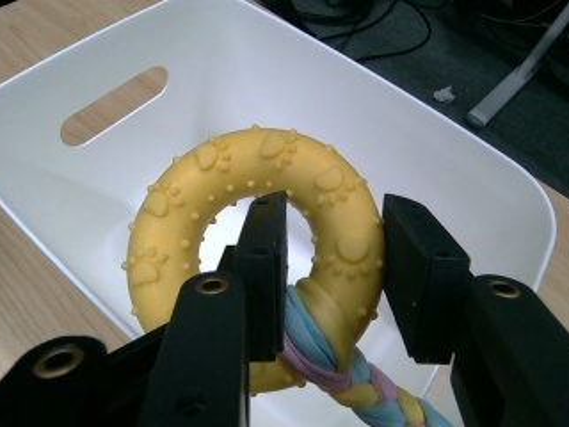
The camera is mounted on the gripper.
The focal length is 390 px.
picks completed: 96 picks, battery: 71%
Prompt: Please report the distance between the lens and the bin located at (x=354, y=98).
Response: 239 mm

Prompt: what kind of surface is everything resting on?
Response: a light wood-look tabletop

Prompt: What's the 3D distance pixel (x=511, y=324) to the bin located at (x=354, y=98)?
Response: 201 mm

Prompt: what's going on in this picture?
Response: a black two-fingered gripper is holding a yellow ring with paw prints and a braided pastel rope, over a white plastic container on a table.

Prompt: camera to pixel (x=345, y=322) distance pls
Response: 89 mm

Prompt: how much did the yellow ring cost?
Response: i can't tell its price from the photo.

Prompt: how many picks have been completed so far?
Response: 96 picks have been completed.

